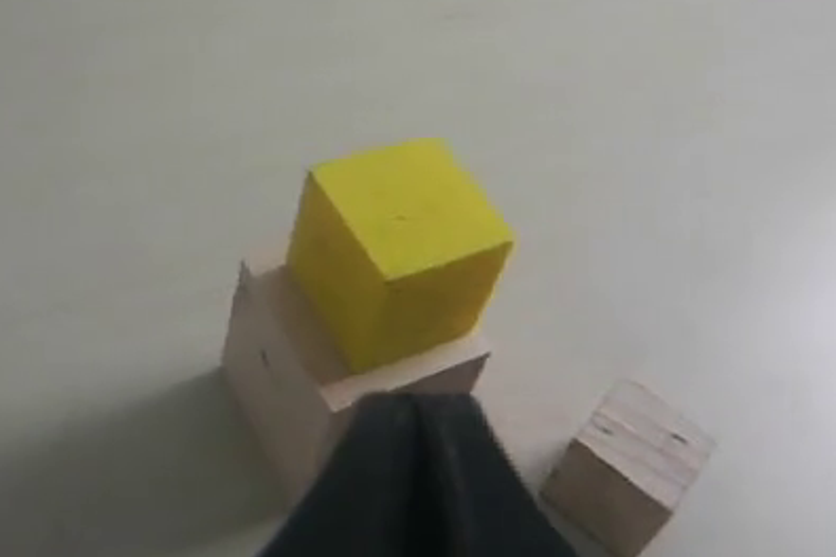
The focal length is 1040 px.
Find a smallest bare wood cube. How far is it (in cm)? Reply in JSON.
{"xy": [619, 483], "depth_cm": 43.8}
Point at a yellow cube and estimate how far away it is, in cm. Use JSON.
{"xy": [398, 250], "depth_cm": 37.0}
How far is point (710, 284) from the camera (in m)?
0.607
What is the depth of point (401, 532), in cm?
8.7
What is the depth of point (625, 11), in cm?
79.9
